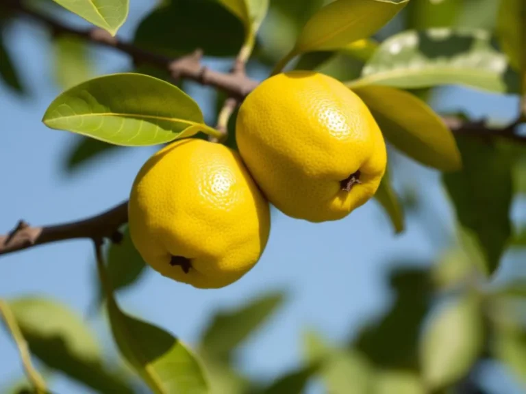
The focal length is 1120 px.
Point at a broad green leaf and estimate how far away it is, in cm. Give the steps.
Location: (127, 111)
Edges: (48, 108), (201, 115)
Apparent span = sqrt((201 - 48)^2 + (115 - 108)^2) = 153 px
Physical span ≈ 7.1 cm
Distance = focal length * physical span / apparent span = 1120 * 7.1 / 153 = 52.0 cm
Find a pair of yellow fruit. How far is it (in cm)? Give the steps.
Location: (279, 158)
Edges: (137, 248), (369, 113)
Apparent span = sqrt((369 - 137)^2 + (248 - 113)^2) = 268 px
Physical span ≈ 12.4 cm
Distance = focal length * physical span / apparent span = 1120 * 12.4 / 268 = 51.8 cm
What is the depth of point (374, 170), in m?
0.538
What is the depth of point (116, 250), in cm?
67.0
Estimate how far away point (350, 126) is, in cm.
51.8
